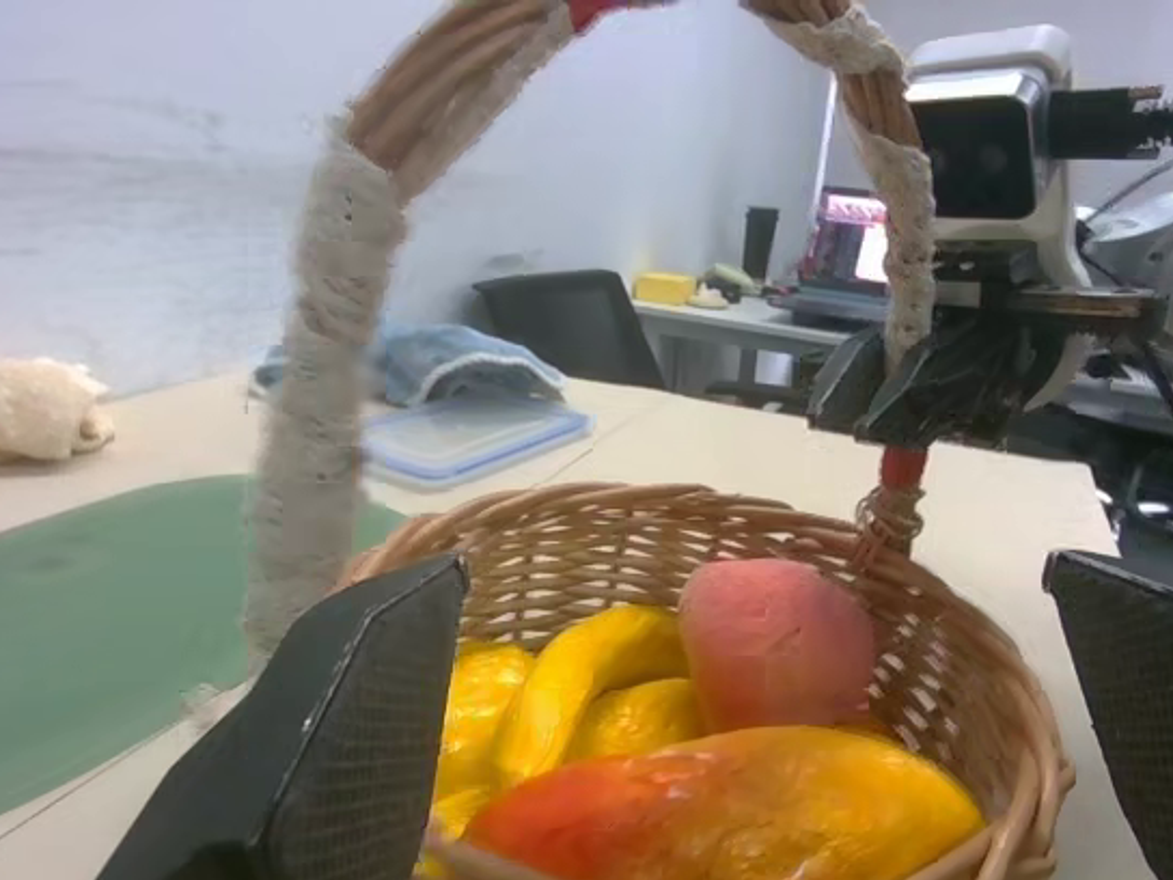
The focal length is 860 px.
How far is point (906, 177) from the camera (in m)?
0.21
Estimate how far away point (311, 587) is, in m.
0.17
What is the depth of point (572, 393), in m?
0.93
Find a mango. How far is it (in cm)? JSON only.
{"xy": [779, 814], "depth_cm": 18.3}
